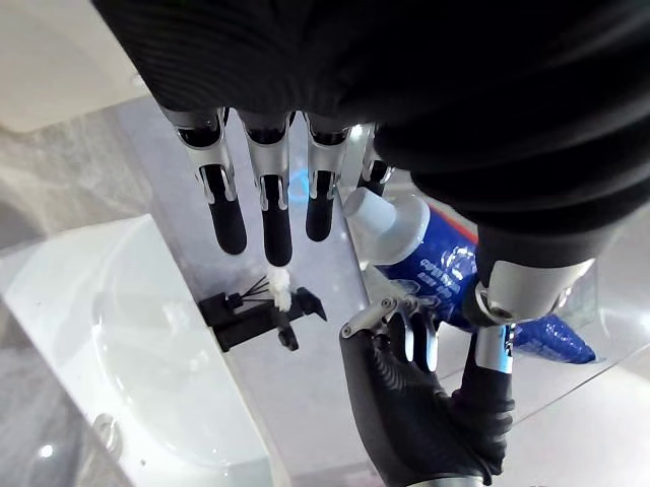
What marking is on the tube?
The tube has white lettering on a blue background.
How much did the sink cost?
The photo can't show that.
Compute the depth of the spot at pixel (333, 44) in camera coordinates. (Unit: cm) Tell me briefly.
It's roughly 5.2 cm from the lens.
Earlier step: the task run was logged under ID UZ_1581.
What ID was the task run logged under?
It was UZ_1581.
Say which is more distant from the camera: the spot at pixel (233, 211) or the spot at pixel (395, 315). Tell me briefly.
Probably the spot at pixel (395, 315).
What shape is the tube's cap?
Cylindrical
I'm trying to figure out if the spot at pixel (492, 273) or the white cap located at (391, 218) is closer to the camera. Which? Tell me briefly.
The spot at pixel (492, 273), by the look of it.
